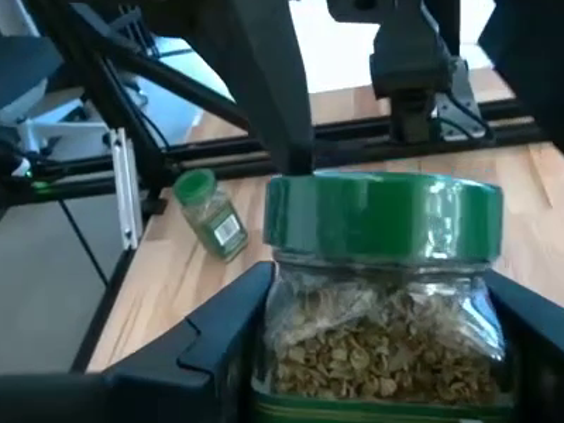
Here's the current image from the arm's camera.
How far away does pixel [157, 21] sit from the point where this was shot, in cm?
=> approximately 12.3 cm
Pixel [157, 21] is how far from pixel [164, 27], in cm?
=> approximately 0.2 cm
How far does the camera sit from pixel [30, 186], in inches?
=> approximately 28.9 in
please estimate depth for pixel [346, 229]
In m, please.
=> approximately 0.070 m
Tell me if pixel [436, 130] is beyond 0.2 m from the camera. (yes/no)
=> yes
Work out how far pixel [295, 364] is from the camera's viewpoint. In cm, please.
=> approximately 7.1 cm
